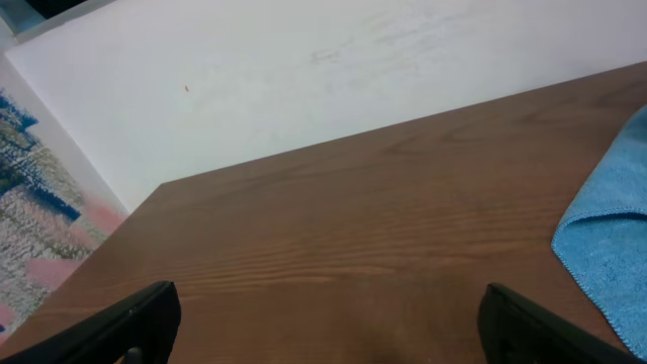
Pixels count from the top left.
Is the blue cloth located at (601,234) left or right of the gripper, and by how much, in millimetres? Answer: Right: 231 millimetres.
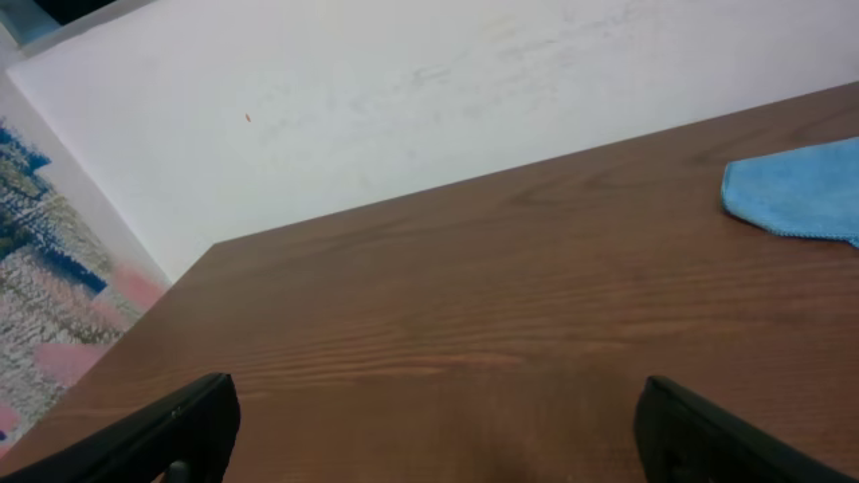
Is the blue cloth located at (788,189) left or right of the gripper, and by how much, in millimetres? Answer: Right: 307 millimetres.
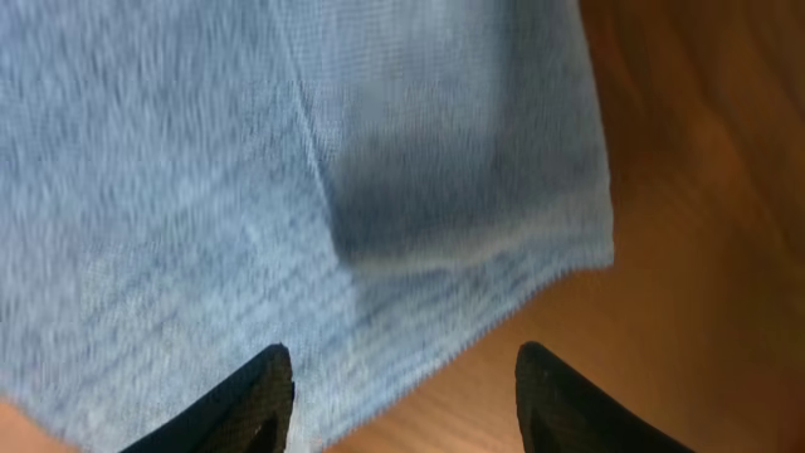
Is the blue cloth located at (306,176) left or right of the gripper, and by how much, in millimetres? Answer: Left: 29 millimetres.
